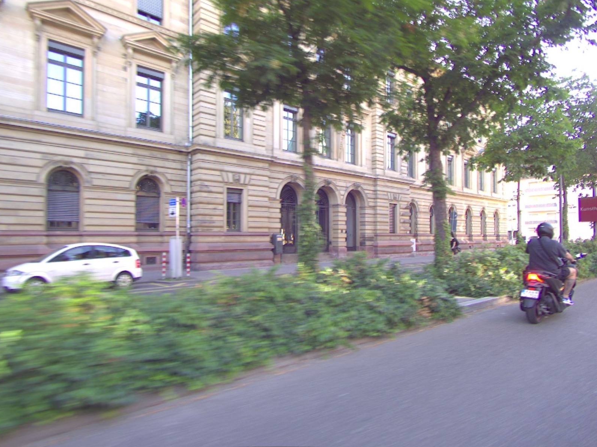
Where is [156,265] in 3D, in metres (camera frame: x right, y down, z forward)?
(-6.51, 1.88, 16.61)

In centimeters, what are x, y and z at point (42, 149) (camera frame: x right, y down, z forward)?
(-995, -278, 1387)

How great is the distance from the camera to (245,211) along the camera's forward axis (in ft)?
62.9

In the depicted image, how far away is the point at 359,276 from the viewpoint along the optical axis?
289 inches

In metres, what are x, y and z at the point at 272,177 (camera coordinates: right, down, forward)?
(-1.47, -2.49, 20.66)

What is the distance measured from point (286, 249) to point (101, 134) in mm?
12988

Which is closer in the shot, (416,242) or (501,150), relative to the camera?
(501,150)

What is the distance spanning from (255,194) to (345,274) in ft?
42.6

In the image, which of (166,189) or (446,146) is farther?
(166,189)

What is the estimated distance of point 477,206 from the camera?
131 feet

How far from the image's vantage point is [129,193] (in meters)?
16.1

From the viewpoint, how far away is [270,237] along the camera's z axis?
20.5 m

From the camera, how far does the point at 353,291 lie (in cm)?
569

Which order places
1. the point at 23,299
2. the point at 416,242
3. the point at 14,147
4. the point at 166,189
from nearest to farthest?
the point at 23,299 < the point at 14,147 < the point at 166,189 < the point at 416,242

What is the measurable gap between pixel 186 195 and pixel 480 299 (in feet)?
45.4

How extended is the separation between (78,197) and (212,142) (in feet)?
21.2

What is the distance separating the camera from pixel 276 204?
68.1 feet

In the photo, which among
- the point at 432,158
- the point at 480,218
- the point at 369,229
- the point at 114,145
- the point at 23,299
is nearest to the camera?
the point at 23,299

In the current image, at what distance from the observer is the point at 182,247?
1759cm

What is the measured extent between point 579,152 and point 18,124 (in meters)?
26.2

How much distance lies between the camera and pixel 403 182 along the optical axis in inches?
1145

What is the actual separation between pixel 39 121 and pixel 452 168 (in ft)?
112

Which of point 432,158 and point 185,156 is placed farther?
point 185,156
